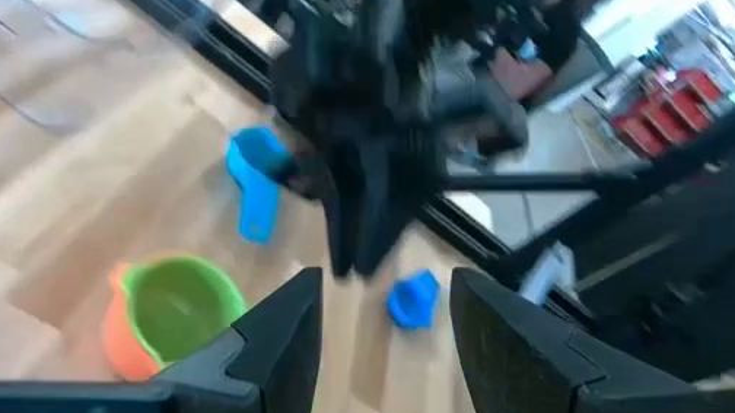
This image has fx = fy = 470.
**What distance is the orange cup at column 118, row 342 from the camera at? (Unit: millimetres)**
I'd estimate 281 millimetres.

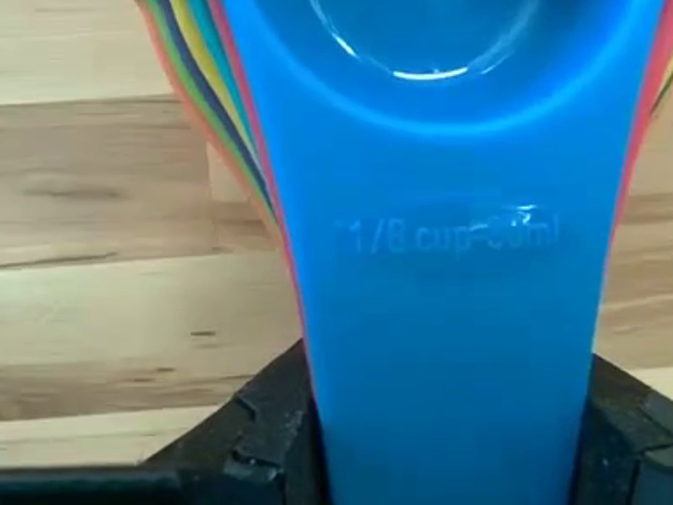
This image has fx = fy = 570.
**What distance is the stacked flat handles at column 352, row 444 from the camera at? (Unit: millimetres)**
I'd estimate 77 millimetres.

